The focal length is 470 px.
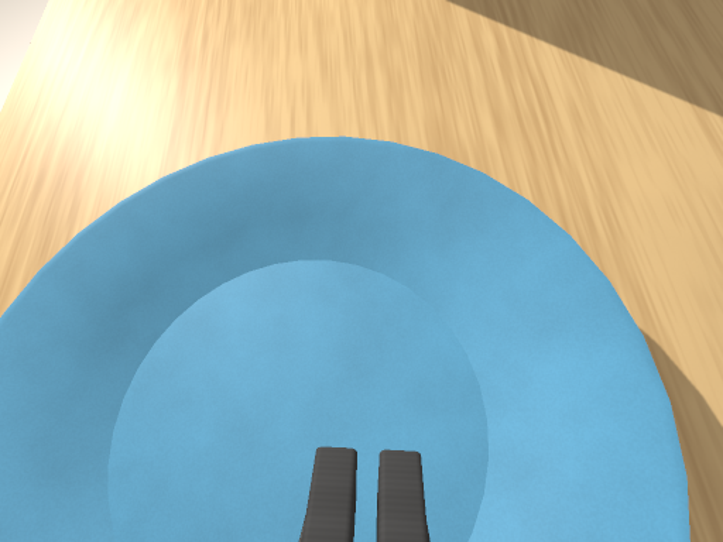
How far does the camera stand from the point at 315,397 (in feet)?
0.538

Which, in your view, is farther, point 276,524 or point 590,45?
point 590,45

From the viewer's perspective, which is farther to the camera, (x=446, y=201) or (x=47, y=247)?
(x=47, y=247)

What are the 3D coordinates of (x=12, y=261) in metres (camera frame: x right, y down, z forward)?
(-0.158, -0.004, 0.213)

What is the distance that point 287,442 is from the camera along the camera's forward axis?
158 millimetres

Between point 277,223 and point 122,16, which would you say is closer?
point 277,223

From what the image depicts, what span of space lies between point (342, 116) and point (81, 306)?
0.469ft

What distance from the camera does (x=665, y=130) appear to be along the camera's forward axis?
0.206 metres

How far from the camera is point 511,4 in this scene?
25.8 cm

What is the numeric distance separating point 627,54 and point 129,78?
264 mm

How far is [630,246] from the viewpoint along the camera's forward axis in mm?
182

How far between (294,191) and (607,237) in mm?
126

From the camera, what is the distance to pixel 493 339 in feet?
0.534

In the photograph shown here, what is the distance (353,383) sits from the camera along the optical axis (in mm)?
165

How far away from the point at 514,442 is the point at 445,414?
23mm

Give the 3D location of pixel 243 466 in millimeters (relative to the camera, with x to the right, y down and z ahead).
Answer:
(-39, 65, 156)

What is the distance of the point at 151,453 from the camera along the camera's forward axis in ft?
0.529
